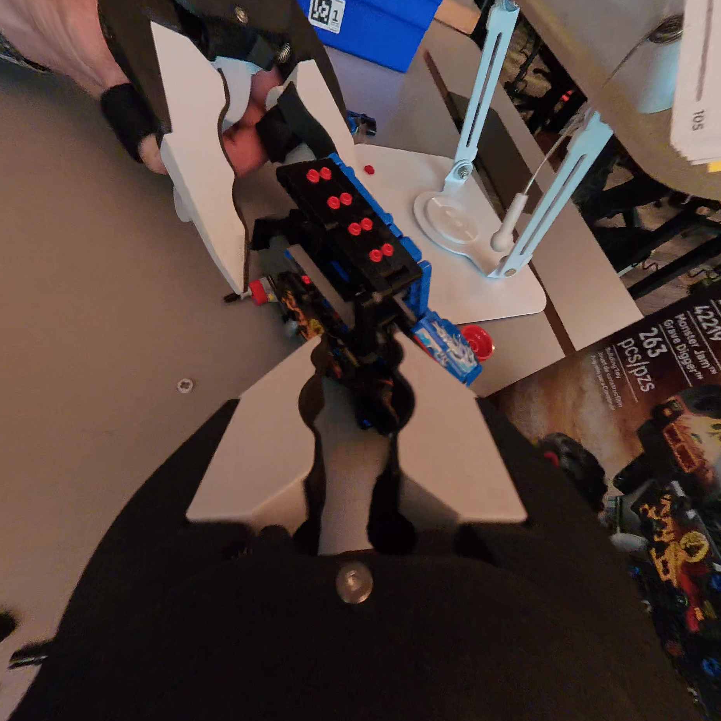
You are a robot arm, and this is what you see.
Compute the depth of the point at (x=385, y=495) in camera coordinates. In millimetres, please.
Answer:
184mm
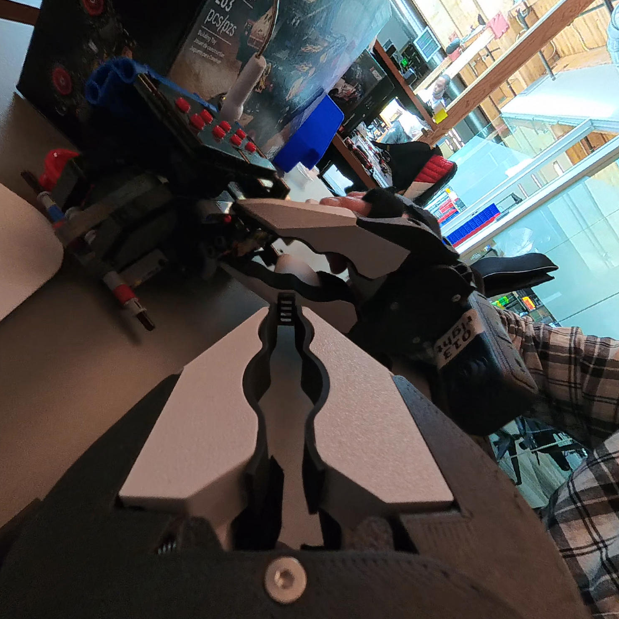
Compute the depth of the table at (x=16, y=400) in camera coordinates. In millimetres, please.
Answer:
111mm
